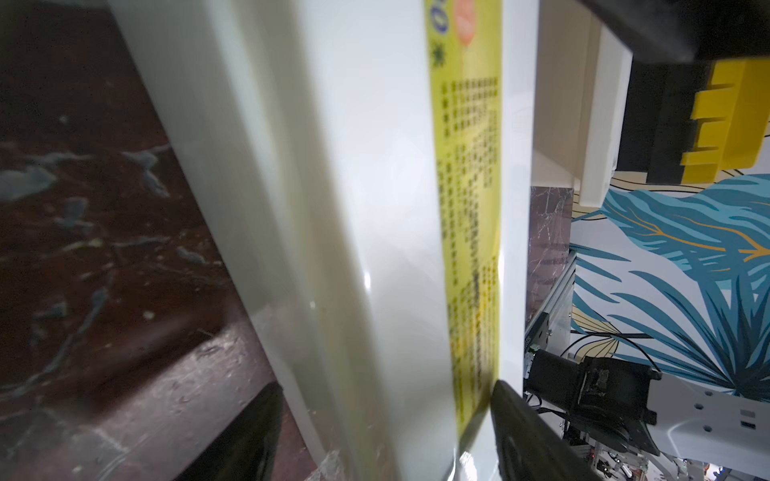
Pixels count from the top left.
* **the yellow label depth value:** 5.3 cm.
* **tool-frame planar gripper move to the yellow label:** 1.6 cm to the right, 10.0 cm up.
